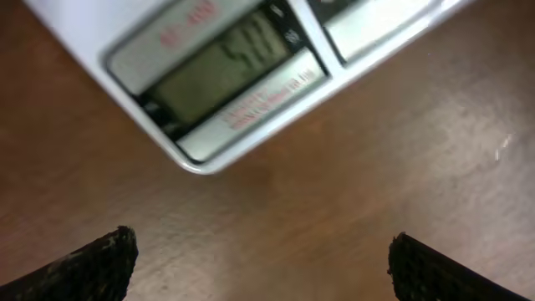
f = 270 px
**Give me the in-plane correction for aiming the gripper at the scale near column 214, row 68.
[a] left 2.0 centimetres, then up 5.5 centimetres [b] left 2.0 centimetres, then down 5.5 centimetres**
[a] left 2.0 centimetres, then up 5.5 centimetres

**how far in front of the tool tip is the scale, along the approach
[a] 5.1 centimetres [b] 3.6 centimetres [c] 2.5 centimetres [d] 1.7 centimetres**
[b] 3.6 centimetres

